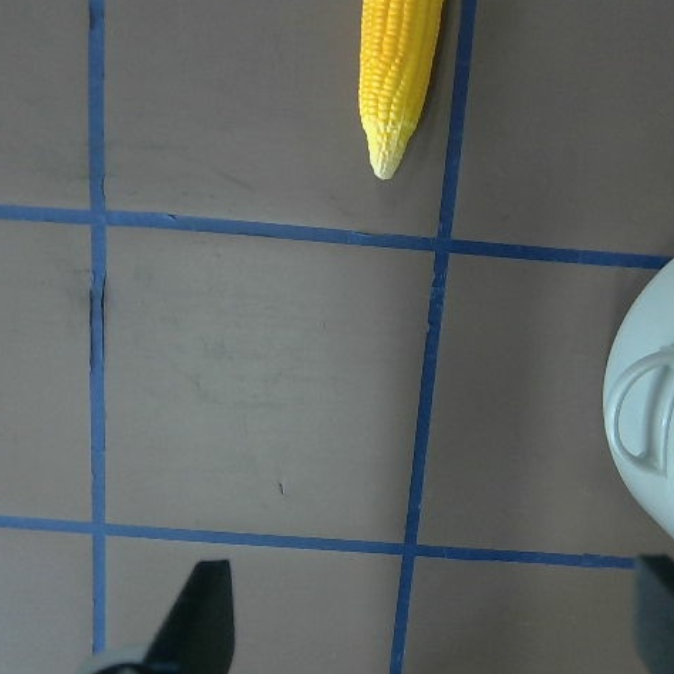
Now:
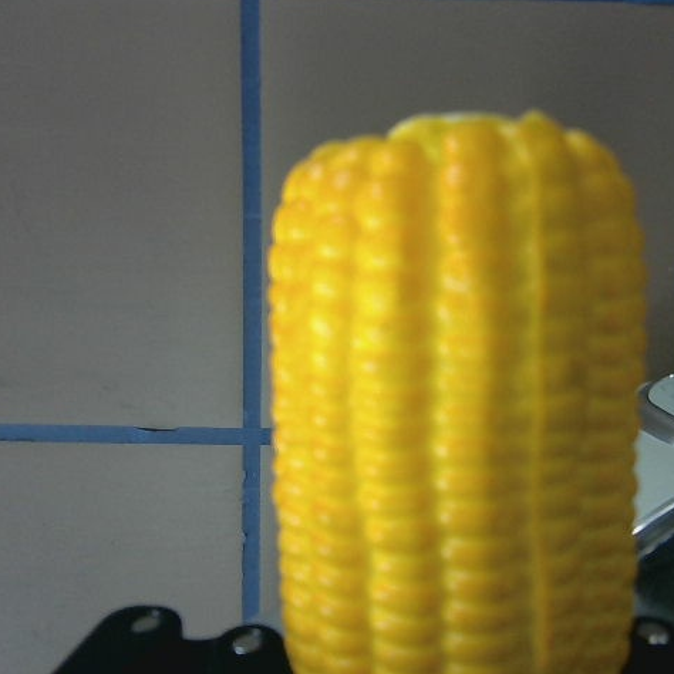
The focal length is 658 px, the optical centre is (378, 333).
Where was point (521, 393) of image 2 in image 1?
out of view
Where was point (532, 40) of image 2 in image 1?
out of view
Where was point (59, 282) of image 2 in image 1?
[304, 106]
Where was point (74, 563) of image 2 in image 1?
[291, 339]
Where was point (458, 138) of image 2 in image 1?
out of view
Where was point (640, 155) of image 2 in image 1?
out of view
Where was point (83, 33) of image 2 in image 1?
out of view
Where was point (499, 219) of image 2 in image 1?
out of view
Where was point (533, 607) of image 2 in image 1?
moved
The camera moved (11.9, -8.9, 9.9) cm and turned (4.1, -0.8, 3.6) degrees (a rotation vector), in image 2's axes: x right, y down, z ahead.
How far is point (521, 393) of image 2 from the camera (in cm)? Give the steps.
In image 1: out of view, so can't triangulate
Depth ~ 8.2 cm
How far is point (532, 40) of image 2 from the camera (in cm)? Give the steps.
In image 1: out of view, so can't triangulate
Depth ~ 33.6 cm
